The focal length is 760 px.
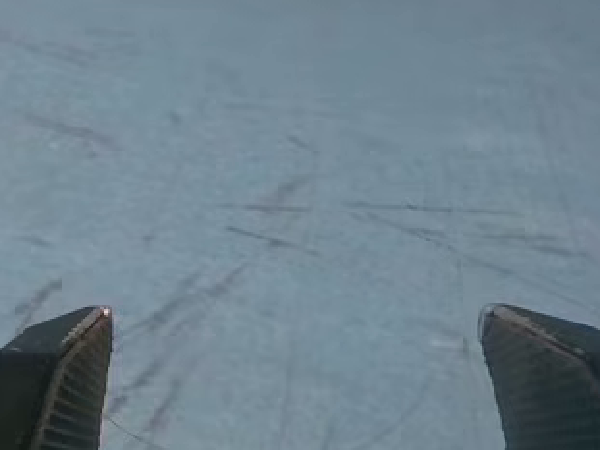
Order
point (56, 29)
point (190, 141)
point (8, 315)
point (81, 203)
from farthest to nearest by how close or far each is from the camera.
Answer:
point (56, 29), point (190, 141), point (81, 203), point (8, 315)

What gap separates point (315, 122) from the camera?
0.24m

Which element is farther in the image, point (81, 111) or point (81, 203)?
point (81, 111)

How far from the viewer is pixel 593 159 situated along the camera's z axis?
25.2 cm

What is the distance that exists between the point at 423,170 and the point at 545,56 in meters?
0.10

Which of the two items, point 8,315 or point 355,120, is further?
point 355,120

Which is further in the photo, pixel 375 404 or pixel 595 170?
pixel 595 170

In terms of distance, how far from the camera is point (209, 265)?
0.599 ft

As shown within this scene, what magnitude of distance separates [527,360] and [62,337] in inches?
2.22

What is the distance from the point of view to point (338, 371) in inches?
6.47

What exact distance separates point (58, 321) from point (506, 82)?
22.6cm

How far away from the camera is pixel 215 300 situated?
0.17 meters

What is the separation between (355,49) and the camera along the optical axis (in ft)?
0.93

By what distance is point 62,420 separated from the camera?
3.00 inches

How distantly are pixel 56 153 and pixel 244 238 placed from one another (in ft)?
0.20

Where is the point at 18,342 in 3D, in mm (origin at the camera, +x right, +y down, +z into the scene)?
(-32, 13, 83)

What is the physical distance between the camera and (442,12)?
0.32 m

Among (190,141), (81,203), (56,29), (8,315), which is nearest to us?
(8,315)

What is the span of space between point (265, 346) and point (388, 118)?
0.11 m

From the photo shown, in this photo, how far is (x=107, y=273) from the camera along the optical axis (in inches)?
6.85

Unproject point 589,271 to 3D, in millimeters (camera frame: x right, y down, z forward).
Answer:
(74, 12, 207)

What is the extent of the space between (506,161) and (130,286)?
0.13 metres

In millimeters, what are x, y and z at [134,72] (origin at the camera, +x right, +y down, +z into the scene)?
(-55, -50, 248)
